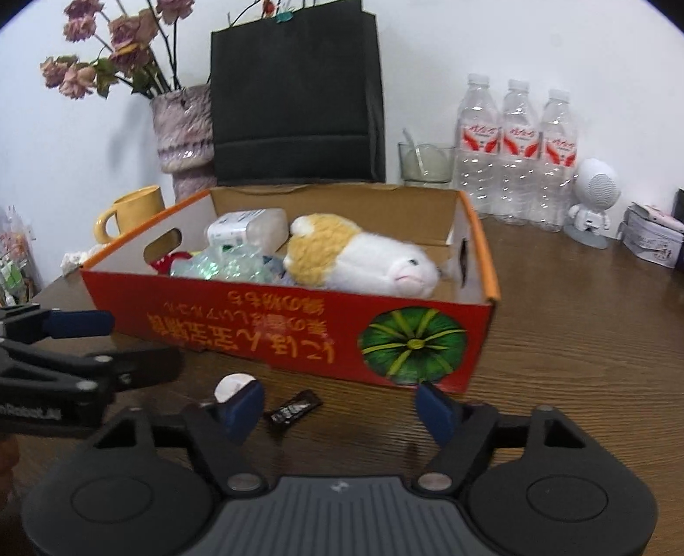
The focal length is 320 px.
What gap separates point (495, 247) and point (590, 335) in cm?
18.0

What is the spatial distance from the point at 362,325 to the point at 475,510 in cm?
13.0

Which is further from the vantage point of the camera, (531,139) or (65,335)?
(531,139)

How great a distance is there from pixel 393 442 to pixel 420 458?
0.018 metres

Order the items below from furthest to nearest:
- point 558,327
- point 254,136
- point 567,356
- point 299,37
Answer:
point 254,136, point 299,37, point 558,327, point 567,356

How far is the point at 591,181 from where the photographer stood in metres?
0.356

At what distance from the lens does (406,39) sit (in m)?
0.401

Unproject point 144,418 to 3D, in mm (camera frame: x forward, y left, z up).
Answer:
(72, 55, -38)

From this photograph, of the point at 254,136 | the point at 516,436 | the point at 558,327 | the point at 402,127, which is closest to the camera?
the point at 516,436

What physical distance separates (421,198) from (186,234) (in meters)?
0.283

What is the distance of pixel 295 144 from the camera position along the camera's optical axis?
0.427m

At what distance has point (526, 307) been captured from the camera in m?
0.262

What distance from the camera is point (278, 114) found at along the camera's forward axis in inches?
16.27

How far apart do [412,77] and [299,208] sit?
0.284 m

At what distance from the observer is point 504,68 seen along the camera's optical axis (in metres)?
0.377

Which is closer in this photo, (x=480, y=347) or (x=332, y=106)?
(x=480, y=347)

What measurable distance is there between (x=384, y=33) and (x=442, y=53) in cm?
9.5

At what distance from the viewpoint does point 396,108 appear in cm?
46.6

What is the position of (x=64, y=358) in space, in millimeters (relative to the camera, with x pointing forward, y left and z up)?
(89, 108, -28)

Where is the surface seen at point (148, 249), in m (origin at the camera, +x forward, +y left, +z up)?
(0.310, 0.211, 0.035)

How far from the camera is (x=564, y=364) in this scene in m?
0.198

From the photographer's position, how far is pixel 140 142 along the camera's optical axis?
624 mm

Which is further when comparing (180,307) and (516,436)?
(180,307)
